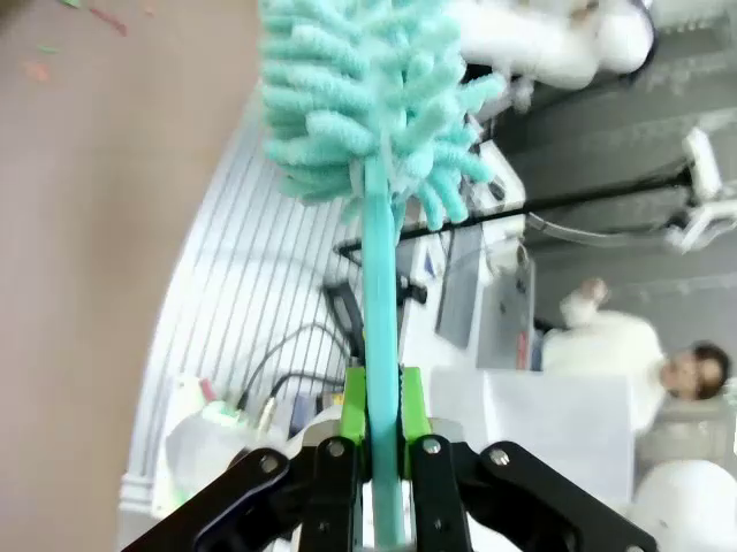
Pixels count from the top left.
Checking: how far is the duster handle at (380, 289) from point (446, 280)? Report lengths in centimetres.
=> 89.2
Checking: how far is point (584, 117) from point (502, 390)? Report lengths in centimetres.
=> 281.4
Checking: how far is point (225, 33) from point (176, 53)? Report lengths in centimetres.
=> 10.5
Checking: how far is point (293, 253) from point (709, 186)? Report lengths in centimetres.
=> 70.4
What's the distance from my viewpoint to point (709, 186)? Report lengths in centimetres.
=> 33.1
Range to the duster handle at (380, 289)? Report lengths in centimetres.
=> 12.3
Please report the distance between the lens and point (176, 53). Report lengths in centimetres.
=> 49.7
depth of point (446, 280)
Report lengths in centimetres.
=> 99.6
